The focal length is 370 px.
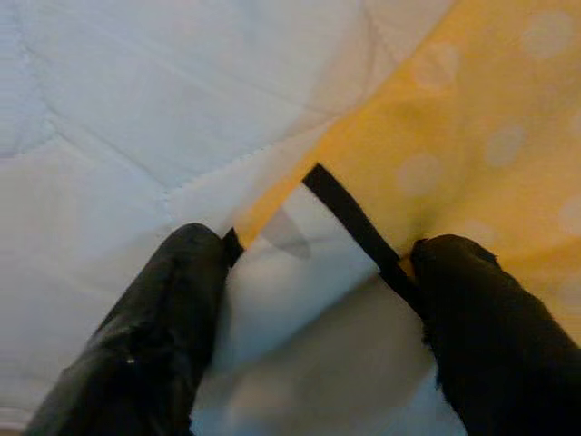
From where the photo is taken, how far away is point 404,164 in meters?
0.088

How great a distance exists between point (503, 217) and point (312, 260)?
0.062m

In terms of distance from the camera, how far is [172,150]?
0.099 metres

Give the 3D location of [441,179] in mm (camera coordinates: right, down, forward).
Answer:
(38, -9, 91)

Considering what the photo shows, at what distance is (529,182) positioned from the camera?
0.107 metres

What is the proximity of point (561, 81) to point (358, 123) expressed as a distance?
0.054 meters

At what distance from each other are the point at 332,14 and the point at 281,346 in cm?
8.1

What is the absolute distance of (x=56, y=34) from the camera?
0.090 m

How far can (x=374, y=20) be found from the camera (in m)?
0.091

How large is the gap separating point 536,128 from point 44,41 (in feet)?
0.416

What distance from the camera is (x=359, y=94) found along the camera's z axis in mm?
110

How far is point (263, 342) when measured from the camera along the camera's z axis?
0.082 meters

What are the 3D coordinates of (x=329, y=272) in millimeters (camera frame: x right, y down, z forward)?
(9, 13, 86)

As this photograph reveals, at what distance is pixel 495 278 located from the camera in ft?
0.250

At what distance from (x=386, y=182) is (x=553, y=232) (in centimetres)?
5.5

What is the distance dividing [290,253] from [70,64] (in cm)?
7.3

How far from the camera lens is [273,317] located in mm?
84

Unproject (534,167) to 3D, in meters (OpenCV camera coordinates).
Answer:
(0.069, -0.013, 0.102)
